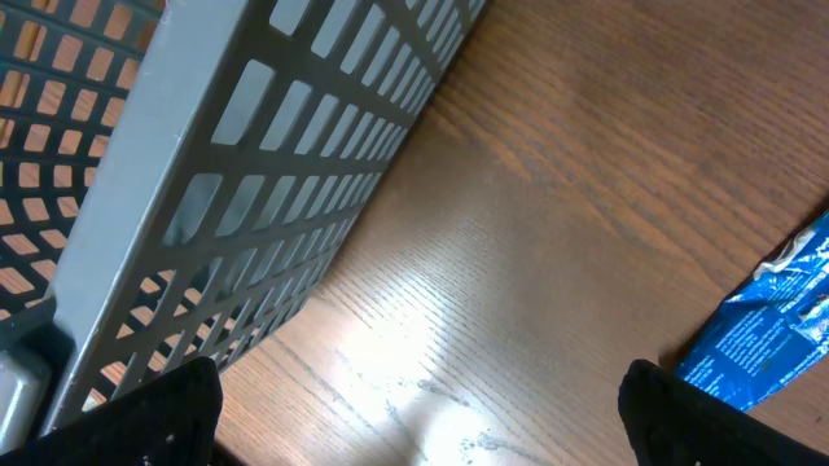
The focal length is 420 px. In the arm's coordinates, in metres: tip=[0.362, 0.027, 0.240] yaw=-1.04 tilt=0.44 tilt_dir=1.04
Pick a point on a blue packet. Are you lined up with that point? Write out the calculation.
Blue packet: pixel (764, 338)
Going straight down, the gripper lands at: (487, 254)
Error right in the image ~ 0.184 m
Error up in the image ~ -0.046 m
Image right, in the arm's axes = (cos(yaw), sin(yaw)) = (cos(-1.04), sin(-1.04)) = (0.506, -0.862)
Image up, in the arm's axes = (-sin(yaw), cos(yaw)) = (0.862, 0.506)
Move = error right * image right + error up * image up = 0.184 * (0.506, -0.862) + (-0.046) * (0.862, 0.506) = (0.053, -0.182) m
New position = tip + move = (0.362, 0.027) + (0.053, -0.182) = (0.415, -0.155) m
Length of the move = sqrt(0.053**2 + (-0.182)**2) = 0.190 m
Lined up (within 0.02 m)? 0.190 >= 0.02, so no
